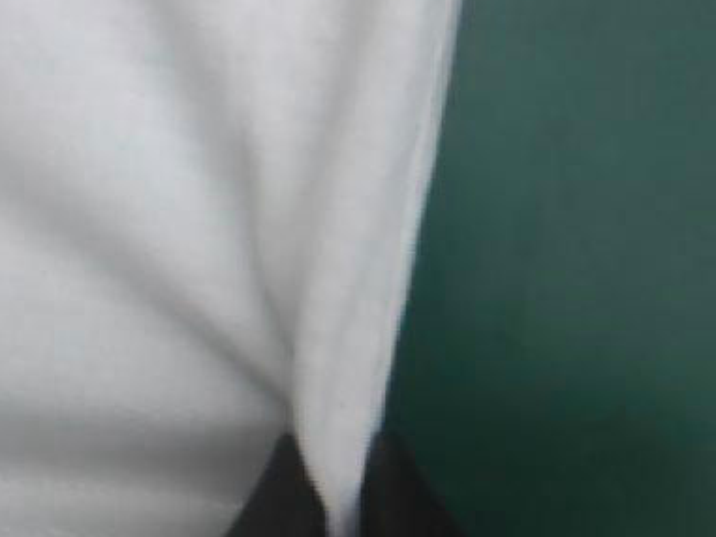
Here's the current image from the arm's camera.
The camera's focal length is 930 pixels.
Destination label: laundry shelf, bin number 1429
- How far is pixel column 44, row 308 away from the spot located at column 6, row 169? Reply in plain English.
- Around 2.2 centimeters, point to point.
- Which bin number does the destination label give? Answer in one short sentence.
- The label gives bin number 1429.
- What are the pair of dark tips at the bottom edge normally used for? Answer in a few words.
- Gripping and picking things up
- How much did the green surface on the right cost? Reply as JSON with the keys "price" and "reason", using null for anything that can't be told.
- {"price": null, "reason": "The cost can't be told from the photo."}
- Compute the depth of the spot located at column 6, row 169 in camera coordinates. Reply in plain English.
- It's roughly 13.7 centimeters from the lens.
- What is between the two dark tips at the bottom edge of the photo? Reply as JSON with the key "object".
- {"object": "white fabric"}
